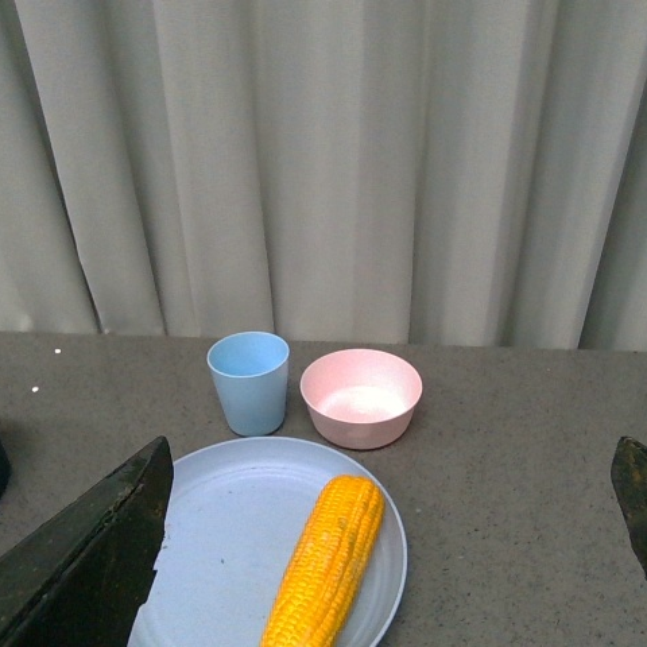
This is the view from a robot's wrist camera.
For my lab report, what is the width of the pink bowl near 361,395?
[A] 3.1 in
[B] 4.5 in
[B]

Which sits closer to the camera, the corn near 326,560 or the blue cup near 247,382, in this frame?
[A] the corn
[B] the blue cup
[A]

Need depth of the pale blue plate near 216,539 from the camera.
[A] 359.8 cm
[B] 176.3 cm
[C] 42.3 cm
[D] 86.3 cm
[C]

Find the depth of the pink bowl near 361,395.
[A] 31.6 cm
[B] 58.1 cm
[B]

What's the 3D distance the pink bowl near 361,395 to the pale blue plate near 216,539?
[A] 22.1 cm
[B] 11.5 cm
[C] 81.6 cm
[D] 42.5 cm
[A]

